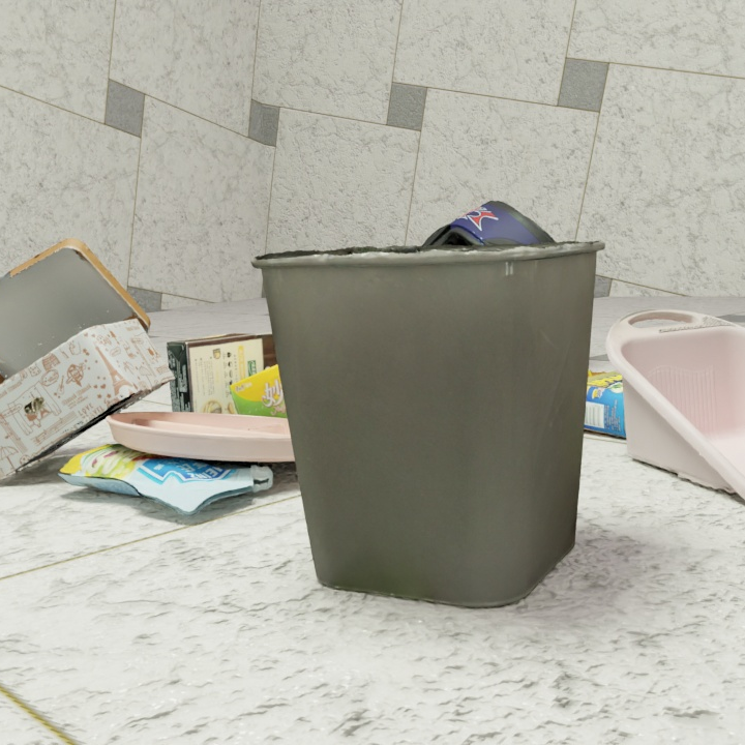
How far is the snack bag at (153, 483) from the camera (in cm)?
84.9
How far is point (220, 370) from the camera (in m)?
1.099
